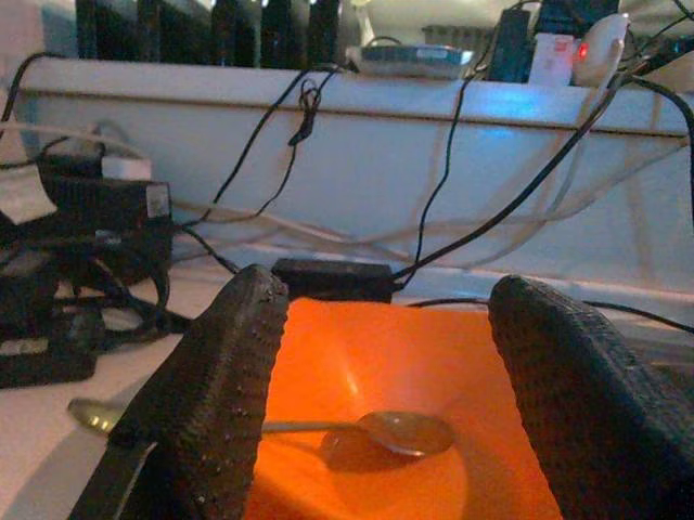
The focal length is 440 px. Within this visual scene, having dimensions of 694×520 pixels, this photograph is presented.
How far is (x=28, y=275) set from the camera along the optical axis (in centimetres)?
28.0

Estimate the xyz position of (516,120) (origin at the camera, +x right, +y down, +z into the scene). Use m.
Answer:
(0.173, -0.152, 0.448)

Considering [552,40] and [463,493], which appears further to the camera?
[552,40]

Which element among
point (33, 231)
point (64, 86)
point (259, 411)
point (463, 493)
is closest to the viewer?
point (259, 411)

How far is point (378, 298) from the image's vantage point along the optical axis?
0.485m

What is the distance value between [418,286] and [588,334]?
0.445 meters

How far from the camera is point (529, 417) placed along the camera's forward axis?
0.082 meters

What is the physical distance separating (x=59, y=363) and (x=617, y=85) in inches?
20.90

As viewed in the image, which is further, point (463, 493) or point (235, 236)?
point (235, 236)

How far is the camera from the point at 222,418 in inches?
2.56

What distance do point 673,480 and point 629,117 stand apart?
47.9cm

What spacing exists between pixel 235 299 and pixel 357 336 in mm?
208

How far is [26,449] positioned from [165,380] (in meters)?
0.230

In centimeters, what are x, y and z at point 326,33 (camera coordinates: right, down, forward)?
(-2.7, -27.9, 51.3)

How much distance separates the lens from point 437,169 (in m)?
0.480

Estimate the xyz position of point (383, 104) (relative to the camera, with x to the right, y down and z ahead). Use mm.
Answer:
(36, -175, 468)

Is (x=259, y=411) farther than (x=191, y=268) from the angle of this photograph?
No

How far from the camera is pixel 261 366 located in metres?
0.084

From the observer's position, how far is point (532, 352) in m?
0.082

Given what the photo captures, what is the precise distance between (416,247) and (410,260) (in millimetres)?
18

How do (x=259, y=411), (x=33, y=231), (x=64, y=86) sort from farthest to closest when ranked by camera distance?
(x=64, y=86) > (x=33, y=231) > (x=259, y=411)

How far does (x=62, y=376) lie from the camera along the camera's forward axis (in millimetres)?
293

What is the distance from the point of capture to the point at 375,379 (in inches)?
10.88
